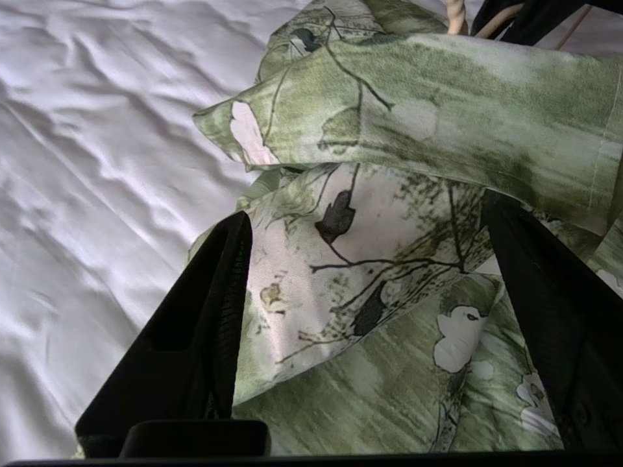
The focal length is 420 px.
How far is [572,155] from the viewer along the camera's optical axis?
14.7 centimetres

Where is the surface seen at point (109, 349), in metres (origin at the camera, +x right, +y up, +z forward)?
(-0.131, -0.076, 0.279)

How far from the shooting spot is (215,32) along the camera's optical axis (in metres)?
0.412

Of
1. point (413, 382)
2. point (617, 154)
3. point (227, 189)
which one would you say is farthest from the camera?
point (227, 189)

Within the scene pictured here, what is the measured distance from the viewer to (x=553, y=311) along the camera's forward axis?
94mm

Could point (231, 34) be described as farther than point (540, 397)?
Yes

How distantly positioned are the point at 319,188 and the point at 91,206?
0.748ft

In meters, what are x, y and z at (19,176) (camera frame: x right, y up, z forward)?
(-0.222, 0.044, 0.331)

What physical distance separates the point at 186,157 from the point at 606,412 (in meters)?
0.319

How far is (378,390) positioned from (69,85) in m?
0.359

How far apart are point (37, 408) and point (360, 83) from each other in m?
0.267

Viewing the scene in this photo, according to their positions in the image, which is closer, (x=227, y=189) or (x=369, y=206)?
(x=369, y=206)

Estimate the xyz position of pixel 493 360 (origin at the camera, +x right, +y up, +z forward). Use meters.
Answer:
(0.122, -0.085, 0.274)

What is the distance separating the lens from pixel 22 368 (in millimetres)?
272

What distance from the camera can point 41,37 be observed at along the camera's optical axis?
0.403 m

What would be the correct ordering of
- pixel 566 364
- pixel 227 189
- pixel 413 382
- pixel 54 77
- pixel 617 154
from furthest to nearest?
1. pixel 54 77
2. pixel 227 189
3. pixel 413 382
4. pixel 617 154
5. pixel 566 364

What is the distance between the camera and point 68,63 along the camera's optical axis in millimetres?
390

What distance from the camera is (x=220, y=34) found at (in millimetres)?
410

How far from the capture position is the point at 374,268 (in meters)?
0.157

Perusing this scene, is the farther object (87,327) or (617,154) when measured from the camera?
(87,327)

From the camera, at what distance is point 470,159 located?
15.0 cm

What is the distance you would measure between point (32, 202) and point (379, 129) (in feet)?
0.946

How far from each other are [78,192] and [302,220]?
0.233 m
